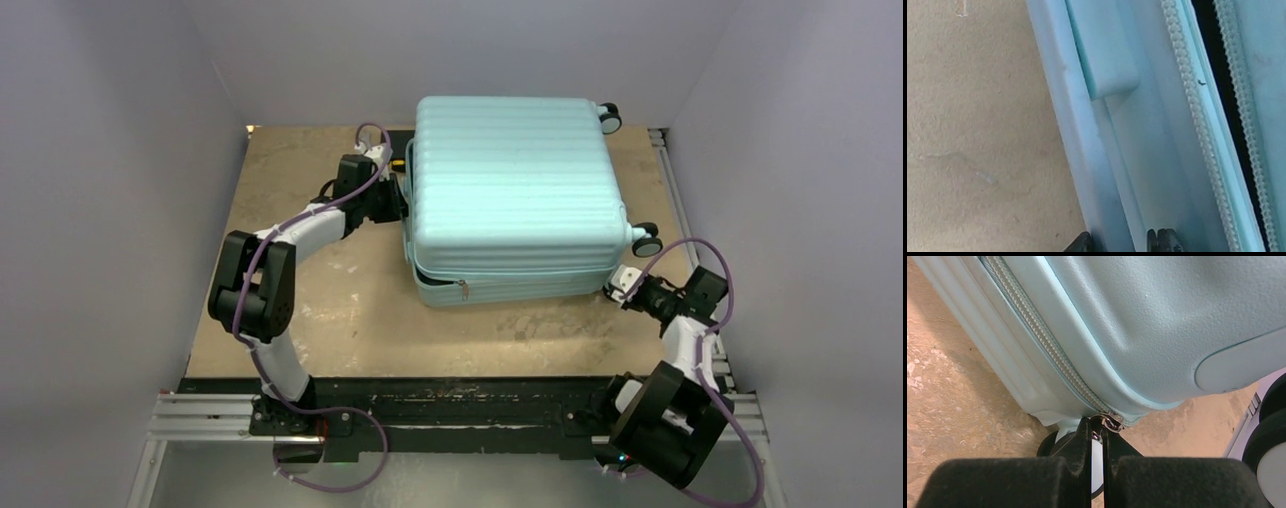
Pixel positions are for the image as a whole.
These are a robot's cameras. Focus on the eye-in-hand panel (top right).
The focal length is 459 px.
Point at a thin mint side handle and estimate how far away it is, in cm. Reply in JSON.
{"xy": [1096, 40], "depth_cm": 11.8}
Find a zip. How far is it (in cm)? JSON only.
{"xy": [1181, 30], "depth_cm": 9.5}
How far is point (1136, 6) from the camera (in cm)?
11.0
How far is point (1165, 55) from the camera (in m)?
0.105
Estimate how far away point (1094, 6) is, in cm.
11.7
